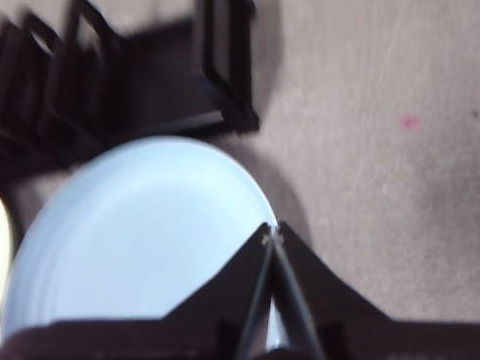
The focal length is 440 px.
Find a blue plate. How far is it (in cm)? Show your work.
Location: (144, 225)
Edge pixels: (1, 341), (228, 156)
Apparent size = √((228 - 1)² + (341 - 156)²) = 293 px
True size ≈ 19.3 cm
Depth = focal length · true size / apparent size = 440 · 19.3 / 293 = 29.0 cm
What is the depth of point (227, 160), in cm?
28.4
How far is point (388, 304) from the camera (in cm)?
24.2
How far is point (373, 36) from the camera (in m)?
0.311
